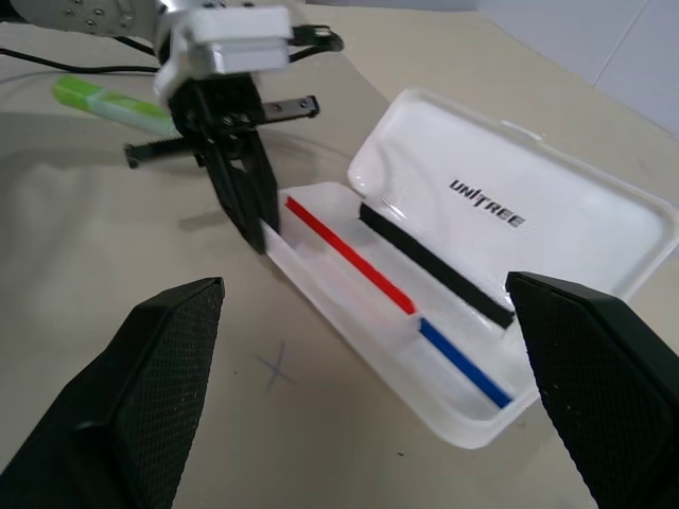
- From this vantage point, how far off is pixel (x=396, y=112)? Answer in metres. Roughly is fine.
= 0.29
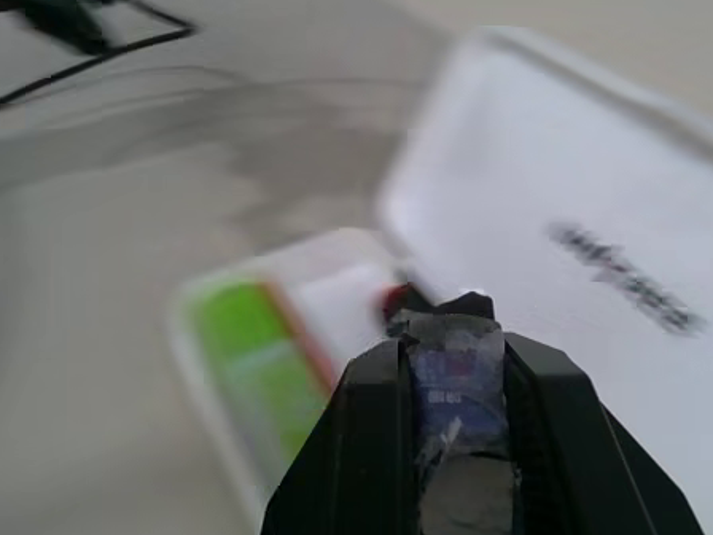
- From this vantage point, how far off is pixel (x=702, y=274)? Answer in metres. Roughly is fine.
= 0.16
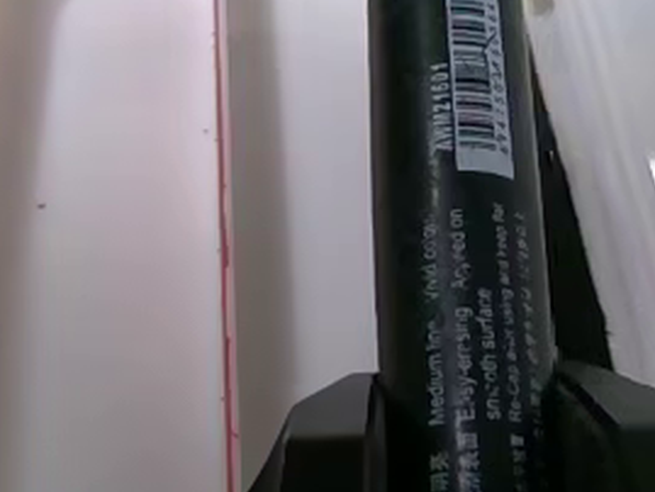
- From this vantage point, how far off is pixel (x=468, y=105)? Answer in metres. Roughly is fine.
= 0.10
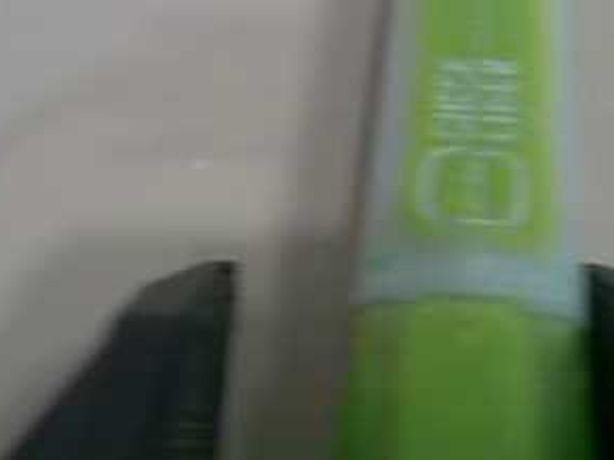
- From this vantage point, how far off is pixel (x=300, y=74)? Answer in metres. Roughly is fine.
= 0.13
